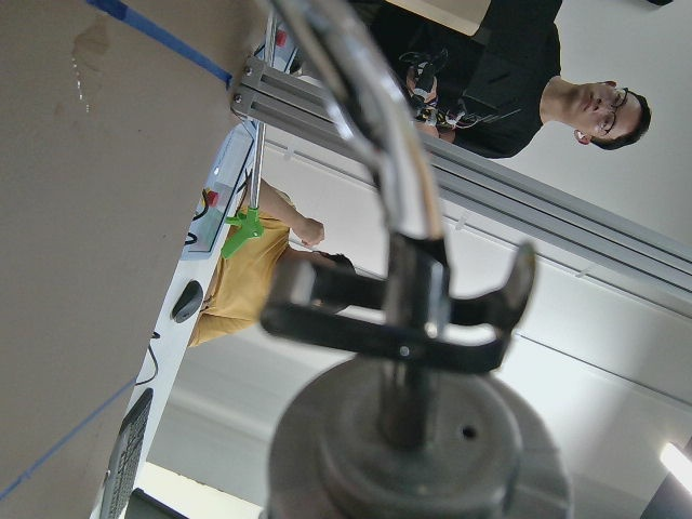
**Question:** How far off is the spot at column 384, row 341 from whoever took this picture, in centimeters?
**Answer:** Roughly 15.4 centimeters from the viewpoint.

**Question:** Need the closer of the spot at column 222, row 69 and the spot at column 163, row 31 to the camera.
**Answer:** Going with the spot at column 163, row 31.

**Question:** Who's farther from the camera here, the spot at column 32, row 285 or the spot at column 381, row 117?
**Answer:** My answer is the spot at column 32, row 285.

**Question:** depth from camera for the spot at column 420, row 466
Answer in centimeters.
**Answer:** It's 15.5 centimeters away.

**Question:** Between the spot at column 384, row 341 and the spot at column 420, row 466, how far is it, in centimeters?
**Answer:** About 4.1 centimeters, straight-line.

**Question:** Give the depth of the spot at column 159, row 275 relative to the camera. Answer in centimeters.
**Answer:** It's 58.8 centimeters away.

